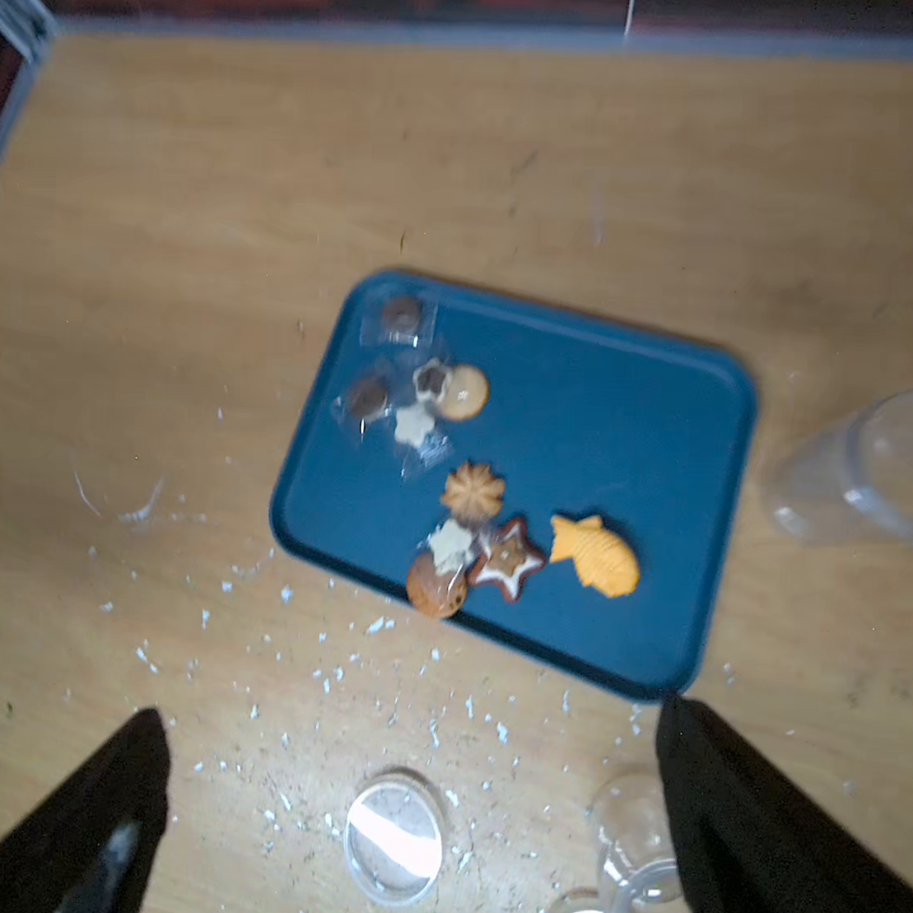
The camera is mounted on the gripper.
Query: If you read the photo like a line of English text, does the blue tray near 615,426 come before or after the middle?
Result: after
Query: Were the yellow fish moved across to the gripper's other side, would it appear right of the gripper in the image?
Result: no
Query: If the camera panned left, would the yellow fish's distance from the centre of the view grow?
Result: yes
